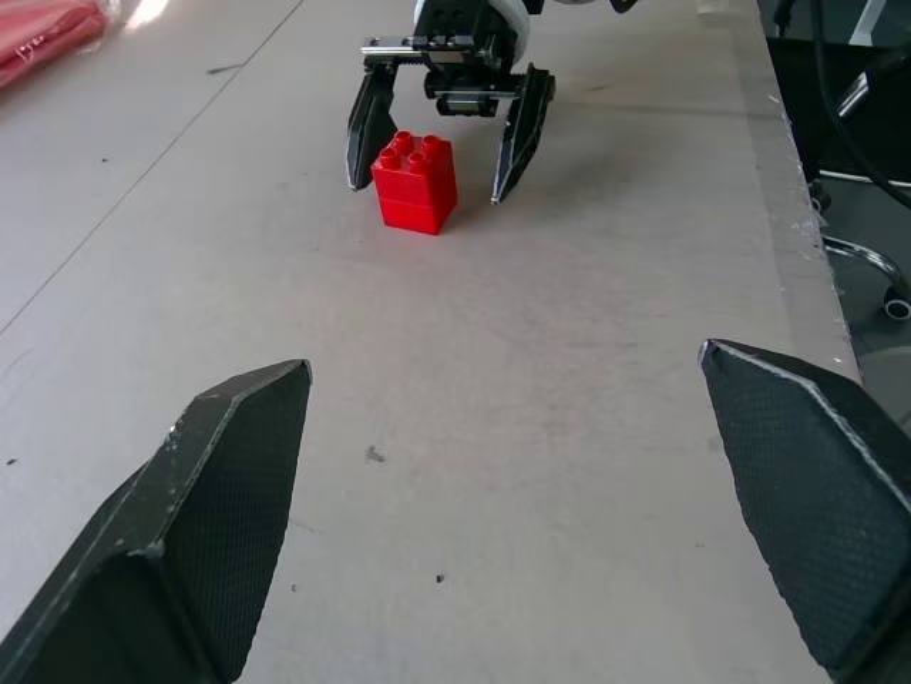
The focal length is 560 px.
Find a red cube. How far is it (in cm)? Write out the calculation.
Location: (413, 183)
Edge pixels: (409, 133), (419, 231)
Size in pixels = sqrt((419 - 409)**2 + (231 - 133)**2) = 99 px
Physical size ~ 4.8 cm
Depth = focal length * physical size / size in pixels = 560 * 4.8 / 99 = 27.2 cm
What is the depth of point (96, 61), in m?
0.47
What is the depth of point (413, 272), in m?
0.27
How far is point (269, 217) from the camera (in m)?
0.32
